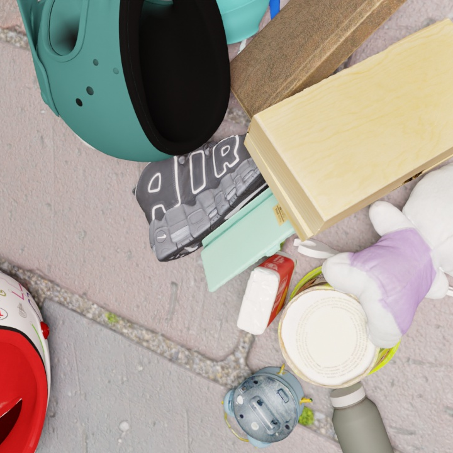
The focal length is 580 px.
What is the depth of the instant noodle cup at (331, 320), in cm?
68.4
